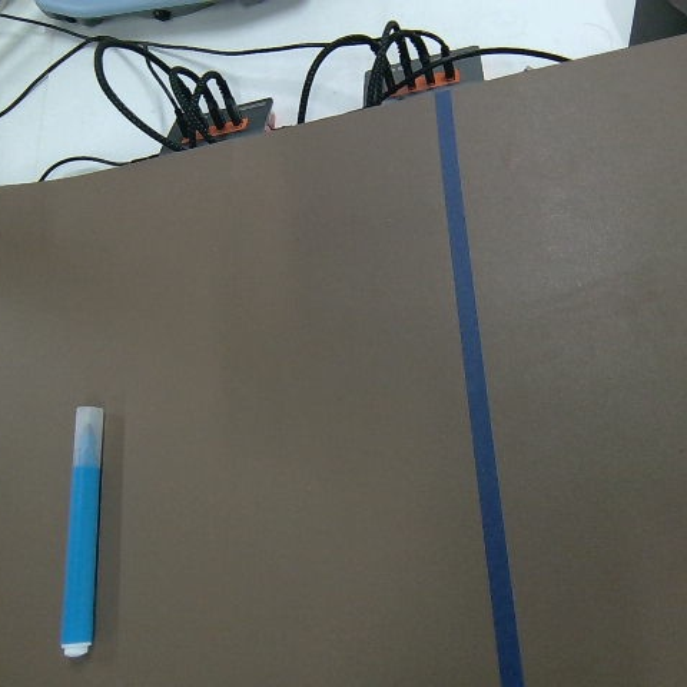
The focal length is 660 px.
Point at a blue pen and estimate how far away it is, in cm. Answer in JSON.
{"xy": [89, 418], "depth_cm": 38.7}
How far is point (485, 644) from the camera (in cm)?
30.1
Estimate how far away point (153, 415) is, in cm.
38.8
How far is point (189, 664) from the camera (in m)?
0.334
